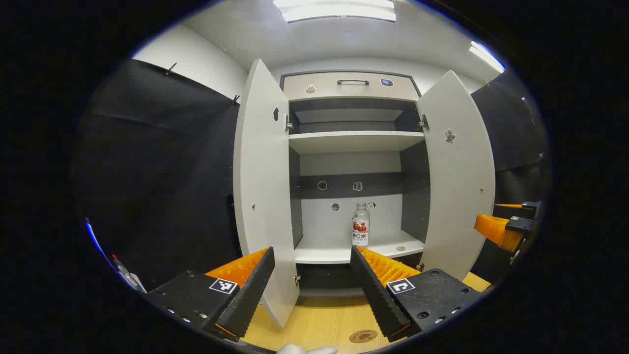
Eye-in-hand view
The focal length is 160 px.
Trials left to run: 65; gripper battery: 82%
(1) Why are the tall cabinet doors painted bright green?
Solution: They're white, not green.
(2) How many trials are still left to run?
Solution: There are 65 trials left to run.
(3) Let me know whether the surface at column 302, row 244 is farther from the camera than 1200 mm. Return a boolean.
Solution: false
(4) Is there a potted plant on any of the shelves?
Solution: No, there is no potted plant on the shelves.
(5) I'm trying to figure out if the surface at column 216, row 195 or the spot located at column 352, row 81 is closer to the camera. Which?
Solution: The spot located at column 352, row 81.
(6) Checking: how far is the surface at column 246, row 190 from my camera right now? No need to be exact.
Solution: It's about 222 mm away.
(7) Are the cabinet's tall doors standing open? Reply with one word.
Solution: Yes
